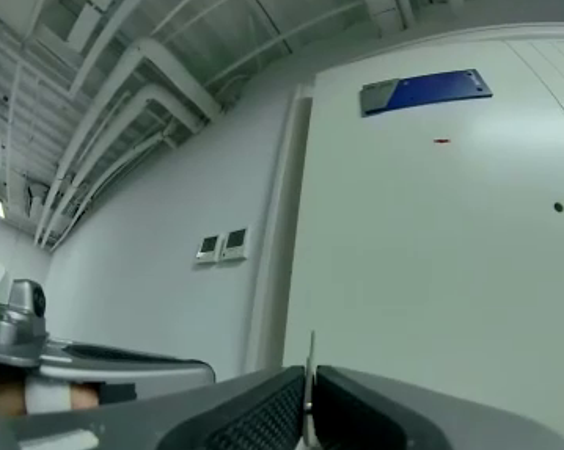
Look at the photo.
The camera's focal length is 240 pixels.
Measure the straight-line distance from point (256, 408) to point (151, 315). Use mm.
801 millimeters
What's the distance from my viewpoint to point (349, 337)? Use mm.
293 millimeters
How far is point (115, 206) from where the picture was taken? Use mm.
1561 millimeters
